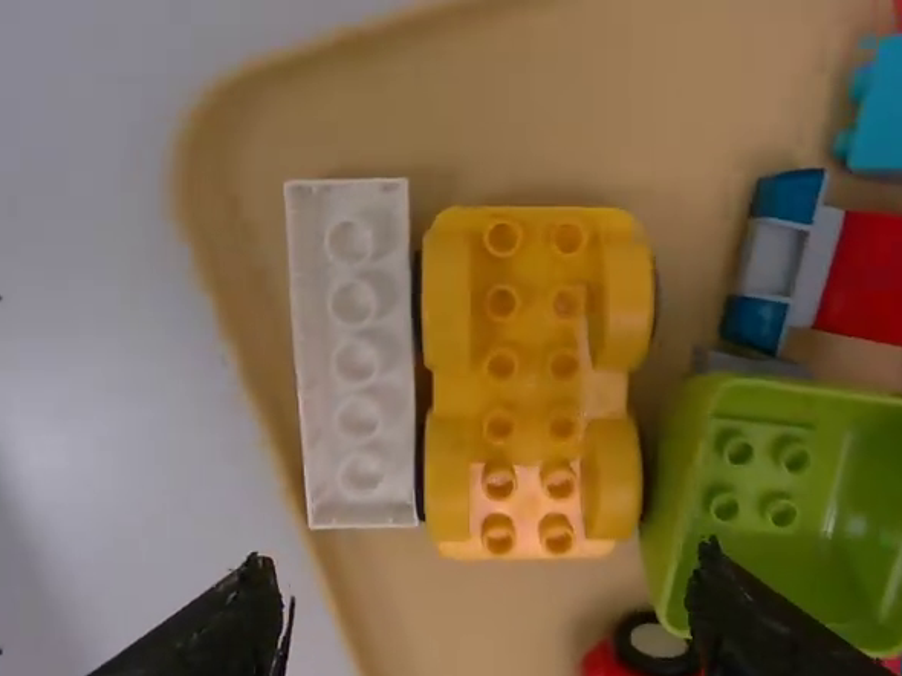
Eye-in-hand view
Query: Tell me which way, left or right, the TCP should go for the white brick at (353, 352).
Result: left
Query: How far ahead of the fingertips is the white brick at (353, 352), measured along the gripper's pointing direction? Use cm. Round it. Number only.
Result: 8
